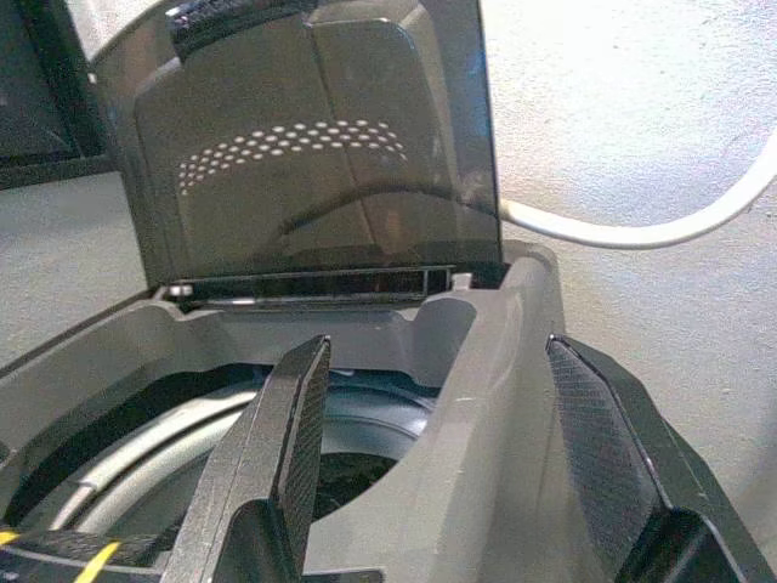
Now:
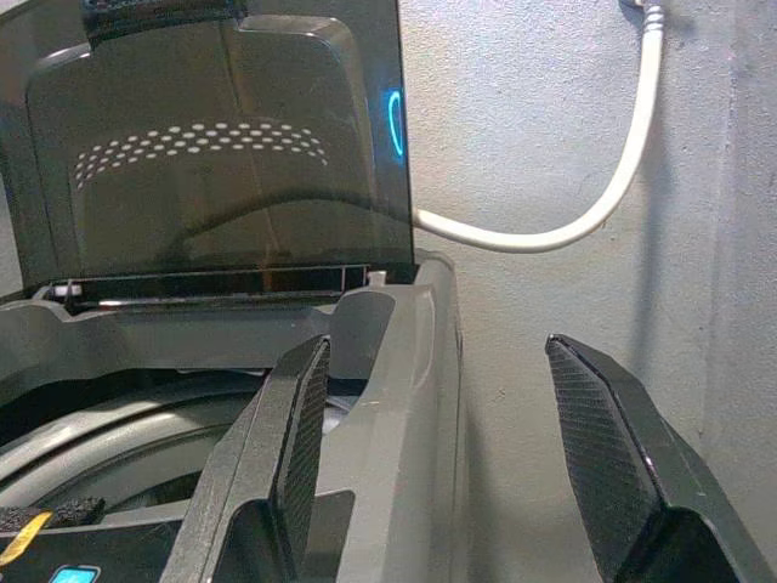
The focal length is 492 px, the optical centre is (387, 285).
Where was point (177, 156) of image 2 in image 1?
[263, 159]
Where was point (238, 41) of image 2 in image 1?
[312, 37]
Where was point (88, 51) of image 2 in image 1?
[179, 65]
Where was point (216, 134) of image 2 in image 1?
[296, 135]
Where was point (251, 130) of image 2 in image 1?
[329, 128]
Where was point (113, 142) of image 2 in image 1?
[207, 150]
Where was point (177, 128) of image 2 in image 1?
[260, 132]
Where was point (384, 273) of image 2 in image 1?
[469, 276]
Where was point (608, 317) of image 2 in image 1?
[761, 311]
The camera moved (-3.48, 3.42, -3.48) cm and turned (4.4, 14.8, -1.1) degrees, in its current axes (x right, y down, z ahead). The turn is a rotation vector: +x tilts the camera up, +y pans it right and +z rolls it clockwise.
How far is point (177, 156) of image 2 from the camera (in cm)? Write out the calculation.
Match in image 1: (263, 159)
Lens distortion: small
Without the rotation = (263, 159) rotated by (-4.4, -14.8, 1.1) degrees = (121, 184)
Parallax in x = 121 − 177 = -56 px
Pixels from centre = 121 − 387 = -266 px
Depth = (focal length × move right − pixels from centre × move ahead) / parallax = (492 × (-3.48) − (-266) × (-3.48)) / (-56) = (-1712.16 − 925.68) / (-56) = -2637.84 / (-56) = 47.1 cm
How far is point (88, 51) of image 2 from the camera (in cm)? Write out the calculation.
Match in image 1: (179, 65)
Lens distortion: small
Without the rotation = (179, 65) rotated by (-4.4, -14.8, 1.1) degrees = (22, 73)
Parallax in x = 22 − 88 = -66 px
Pixels from centre = 22 − 387 = -365 px
Depth = (focal length × move right − pixels from centre × move ahead) / parallax = (492 × (-3.48) − (-365) × (-3.48)) / (-66) = (-1712.16 − 1270.2) / (-66) = -2982.36 / (-66) = 45.2 cm
